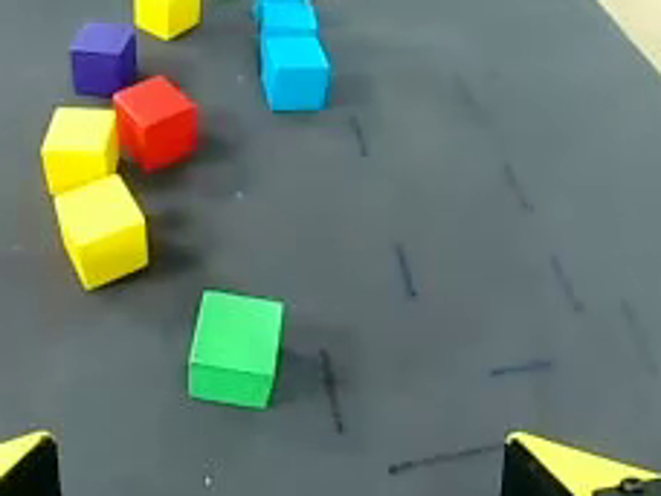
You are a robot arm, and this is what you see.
Which direction, left or right, in the image should the green cube @ (236,329) be carried to place it onto the yellow cube @ (100,218)?
left

After the wrist spins the camera 360 degrees about its viewing axis, where does the yellow cube @ (100,218) appear, right or left?
left

If the camera had to dodge the red cube @ (158,120), which way should it dodge, right or left?
right

In a horizontally flipped copy of this photo, is the blue cube @ (294,68) to the left or right of the red cube @ (158,120)?
left

